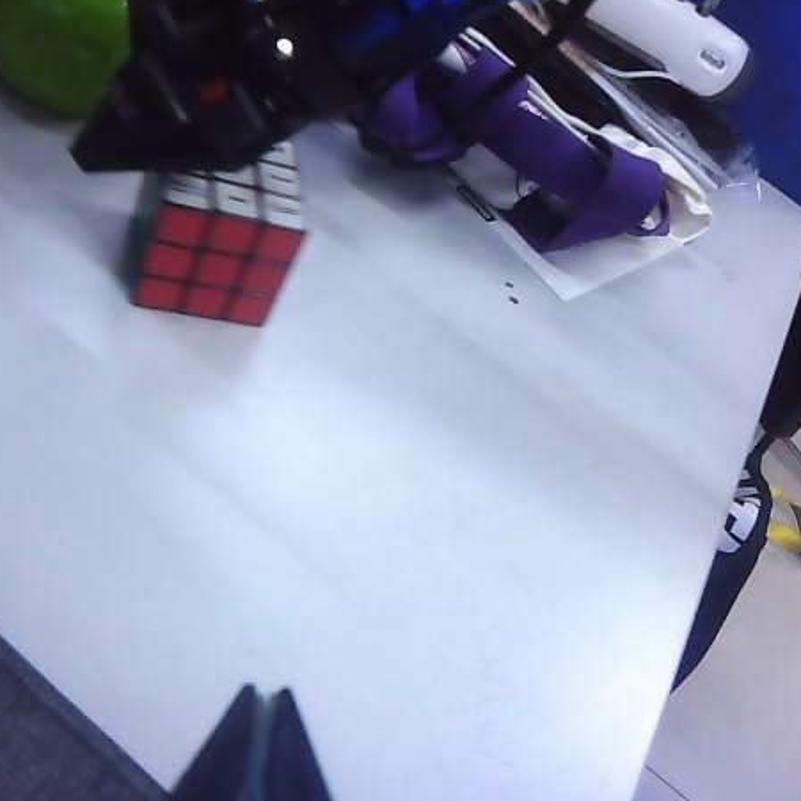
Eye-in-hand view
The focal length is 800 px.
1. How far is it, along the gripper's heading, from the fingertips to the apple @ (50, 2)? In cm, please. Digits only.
29.3
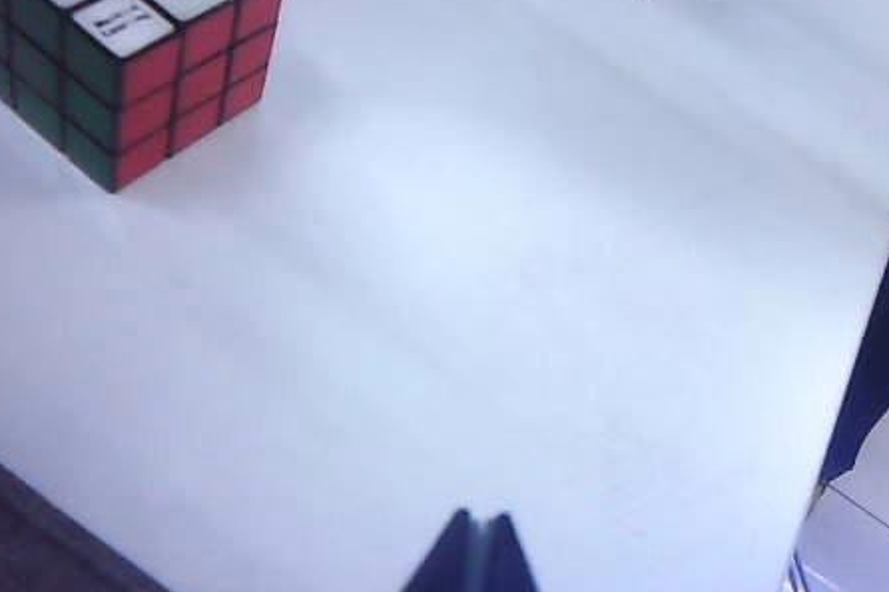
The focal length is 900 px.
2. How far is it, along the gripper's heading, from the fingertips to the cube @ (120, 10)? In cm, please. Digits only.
14.5
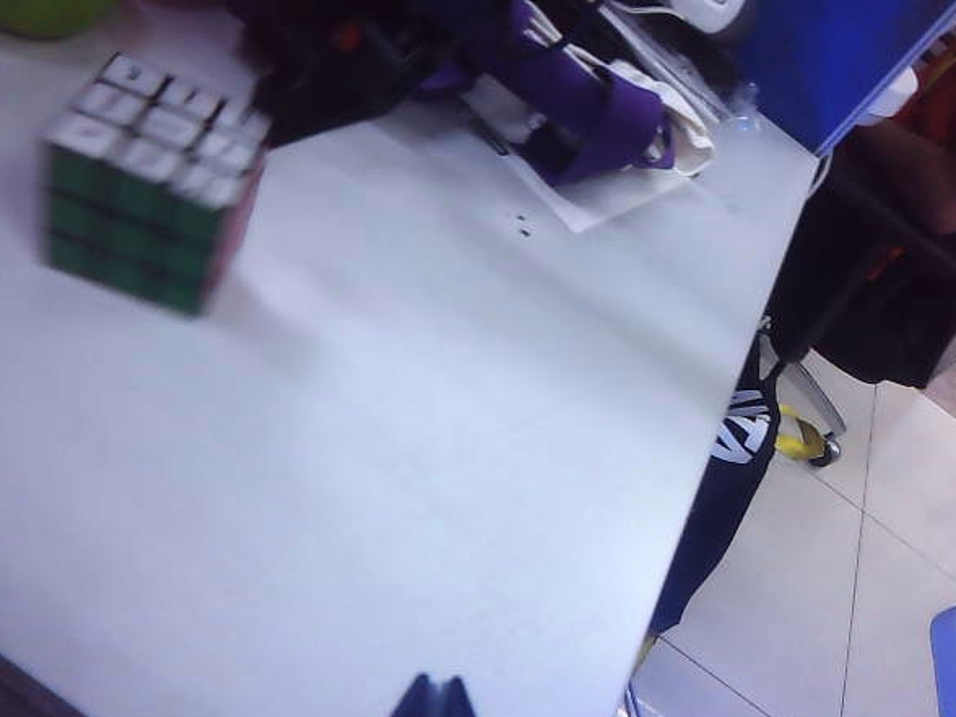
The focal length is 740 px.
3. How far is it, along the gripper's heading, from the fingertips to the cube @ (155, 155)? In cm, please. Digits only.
17.6
